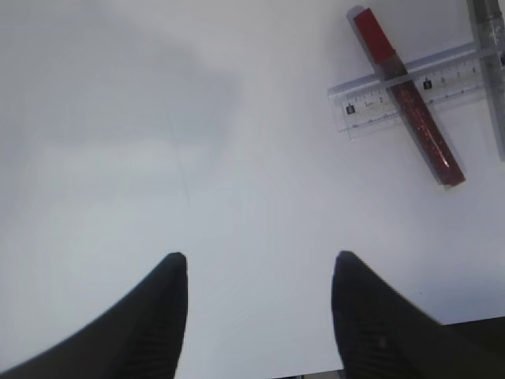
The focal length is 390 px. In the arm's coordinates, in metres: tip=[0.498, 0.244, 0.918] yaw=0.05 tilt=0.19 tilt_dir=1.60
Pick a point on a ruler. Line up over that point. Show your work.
Ruler: pixel (446, 76)
Spot straight below the gripper: (256, 181)
Offset right in the picture ≈ 0.119 m
Offset up in the picture ≈ 0.071 m
Picture right, in the arm's axes = (cos(yaw), sin(yaw)) = (cos(0.05), sin(0.05)) = (0.999, 0.050)
Picture up, in the arm's axes = (-sin(yaw), cos(yaw)) = (-0.050, 0.999)
Move = offset right × picture right + offset up × picture up = 0.119 × (0.999, 0.050) + 0.071 × (-0.050, 0.999) = (0.115, 0.077) m
New position = tip + move = (0.498, 0.244) + (0.115, 0.077) = (0.613, 0.321) m
Length of the move = √(0.115² + 0.077²) = 0.138 m
Lined up before moving (within 0.02 m)? 0.138 ≥ 0.02, so no
